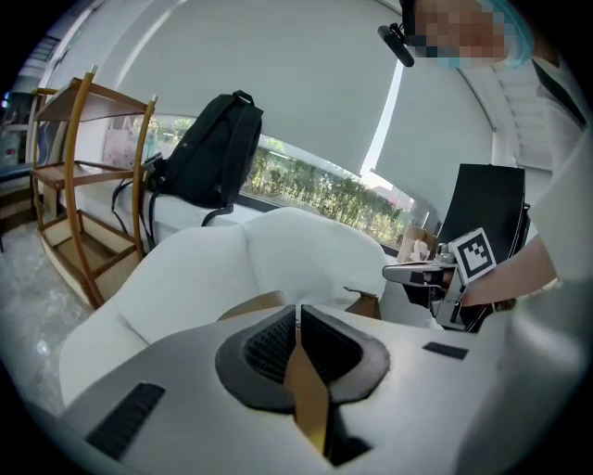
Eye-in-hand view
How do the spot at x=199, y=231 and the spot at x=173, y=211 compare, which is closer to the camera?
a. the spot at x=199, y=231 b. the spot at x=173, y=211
a
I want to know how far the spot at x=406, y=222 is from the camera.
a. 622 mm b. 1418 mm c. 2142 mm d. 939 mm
d
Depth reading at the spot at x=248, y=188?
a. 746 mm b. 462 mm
a
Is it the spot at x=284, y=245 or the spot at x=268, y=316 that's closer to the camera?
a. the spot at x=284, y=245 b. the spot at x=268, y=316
b
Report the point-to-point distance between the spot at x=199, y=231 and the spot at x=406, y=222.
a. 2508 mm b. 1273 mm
b
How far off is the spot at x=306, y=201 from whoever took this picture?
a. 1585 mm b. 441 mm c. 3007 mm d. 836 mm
d
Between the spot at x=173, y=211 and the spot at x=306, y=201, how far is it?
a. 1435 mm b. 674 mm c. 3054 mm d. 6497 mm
b
